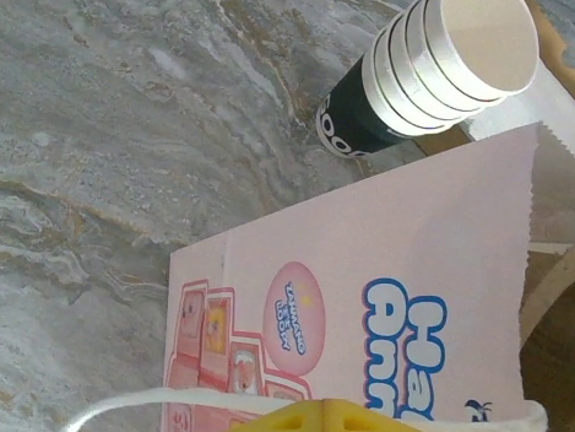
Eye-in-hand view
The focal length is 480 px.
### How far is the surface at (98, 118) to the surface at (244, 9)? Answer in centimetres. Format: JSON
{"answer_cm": 16.7}

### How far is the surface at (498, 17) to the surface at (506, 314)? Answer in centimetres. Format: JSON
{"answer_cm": 28.3}

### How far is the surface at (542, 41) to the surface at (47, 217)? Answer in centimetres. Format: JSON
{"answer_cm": 55.0}

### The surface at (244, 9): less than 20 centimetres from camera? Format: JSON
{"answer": false}

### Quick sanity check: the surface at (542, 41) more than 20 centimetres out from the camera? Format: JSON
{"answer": true}

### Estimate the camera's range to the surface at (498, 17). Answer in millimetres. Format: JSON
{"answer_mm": 317}

